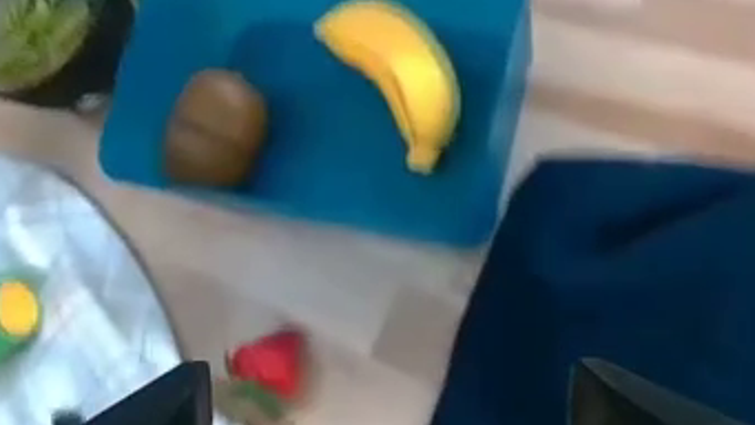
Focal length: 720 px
With respect to the strawberry @ (269, 364), the yellow banana is positioned to the right in the frame.
To come in line with the gripper, the teal tupperware has to travel across the image to the right.
Gripper direction (vertical, image) to get away from the yellow banana: down.
The strawberry @ (269, 364) is the target; the vertical direction the yellow banana needs to travel in the image is down.
For the strawberry @ (269, 364) versus the teal tupperware in the camera frame, the vertical direction is down.
